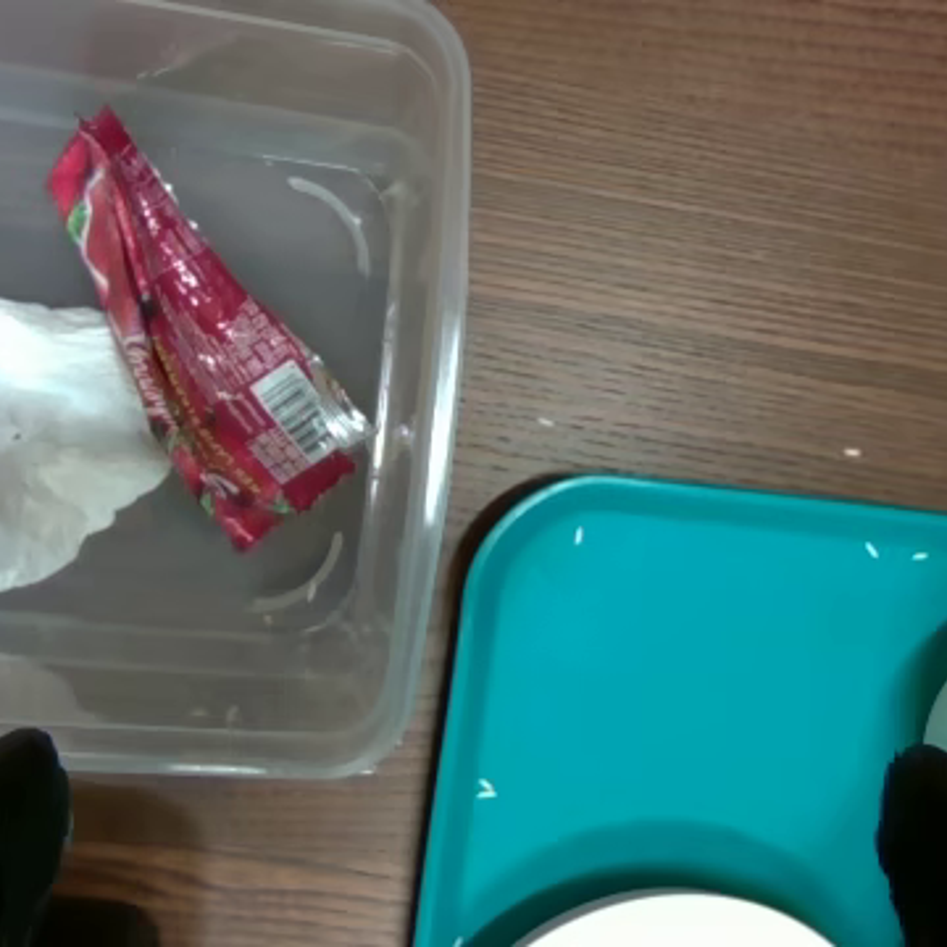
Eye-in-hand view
Is the red-and-white crinkled wrapper at pixel 259,424 less than 4.1 inches away from the gripper tips or not? Return a boolean.
False
